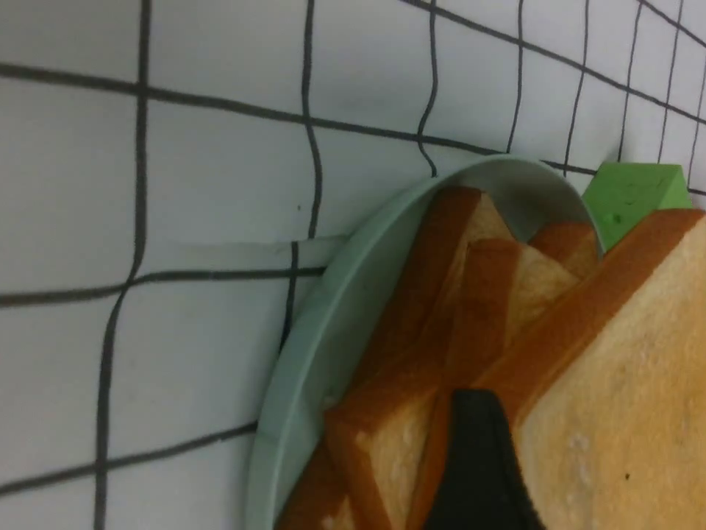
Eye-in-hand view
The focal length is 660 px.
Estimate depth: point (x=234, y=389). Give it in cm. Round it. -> It's about 17 centimeters away.
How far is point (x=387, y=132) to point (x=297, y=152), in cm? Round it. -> Approximately 4 centimeters.
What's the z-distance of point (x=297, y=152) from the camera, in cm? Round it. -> 17 centimeters.
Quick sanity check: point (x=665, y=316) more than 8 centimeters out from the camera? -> yes
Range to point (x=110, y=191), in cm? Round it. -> Maybe 14 centimeters.
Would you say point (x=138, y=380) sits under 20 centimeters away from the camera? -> yes
